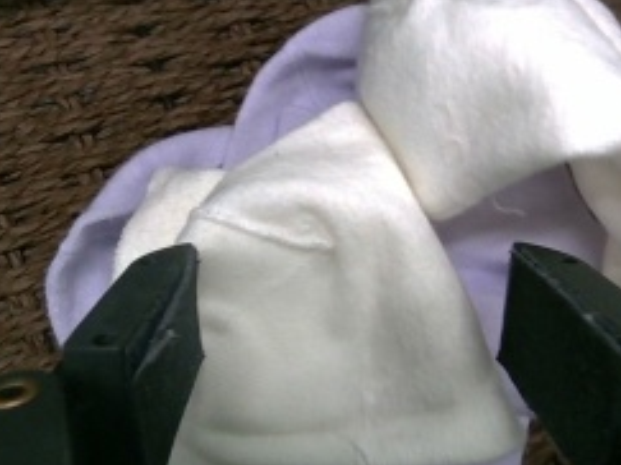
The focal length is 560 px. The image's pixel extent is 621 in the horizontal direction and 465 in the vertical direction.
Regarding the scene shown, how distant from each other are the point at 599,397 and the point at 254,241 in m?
0.063

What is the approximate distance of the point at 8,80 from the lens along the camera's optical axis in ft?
0.509

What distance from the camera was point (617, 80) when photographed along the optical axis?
9.4 cm

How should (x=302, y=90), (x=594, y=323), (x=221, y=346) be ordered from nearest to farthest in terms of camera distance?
(x=594, y=323) → (x=221, y=346) → (x=302, y=90)

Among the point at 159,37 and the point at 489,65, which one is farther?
the point at 159,37

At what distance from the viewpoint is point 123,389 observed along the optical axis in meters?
0.066

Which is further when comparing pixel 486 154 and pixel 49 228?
pixel 49 228

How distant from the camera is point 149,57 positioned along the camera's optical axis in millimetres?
160

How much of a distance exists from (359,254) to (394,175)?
1.9 centimetres

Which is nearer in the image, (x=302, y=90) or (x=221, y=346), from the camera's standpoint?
(x=221, y=346)

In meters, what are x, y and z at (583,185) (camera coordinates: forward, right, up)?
(0.122, 0.060, 0.010)

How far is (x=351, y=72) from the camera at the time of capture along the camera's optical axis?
150 millimetres

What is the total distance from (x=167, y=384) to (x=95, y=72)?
0.374ft

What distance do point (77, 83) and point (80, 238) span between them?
0.054 m

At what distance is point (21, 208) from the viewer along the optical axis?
0.150 metres

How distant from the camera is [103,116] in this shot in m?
0.156

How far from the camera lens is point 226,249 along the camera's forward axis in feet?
0.347

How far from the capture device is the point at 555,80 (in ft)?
0.307

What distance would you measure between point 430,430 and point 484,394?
0.015 meters

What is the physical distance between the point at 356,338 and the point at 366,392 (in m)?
0.010

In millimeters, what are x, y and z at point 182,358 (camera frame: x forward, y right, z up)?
(81, -19, -19)

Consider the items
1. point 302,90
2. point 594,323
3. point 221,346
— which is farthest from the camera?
point 302,90

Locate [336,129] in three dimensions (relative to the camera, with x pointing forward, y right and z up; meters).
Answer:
(0.122, 0.006, 0.023)
